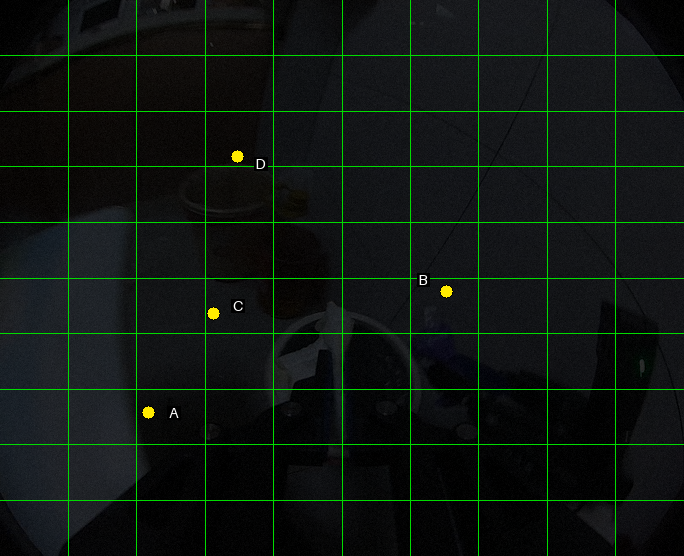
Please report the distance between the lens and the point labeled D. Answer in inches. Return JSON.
{"result_in": 32.9}
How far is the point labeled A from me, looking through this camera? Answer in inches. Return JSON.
{"result_in": 17.7}
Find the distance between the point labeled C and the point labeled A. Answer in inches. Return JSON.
{"result_in": 13.1}
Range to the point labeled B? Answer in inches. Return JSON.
{"result_in": 13.9}
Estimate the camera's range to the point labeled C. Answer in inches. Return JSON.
{"result_in": 26.7}
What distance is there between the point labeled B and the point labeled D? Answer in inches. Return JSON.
{"result_in": 34.3}
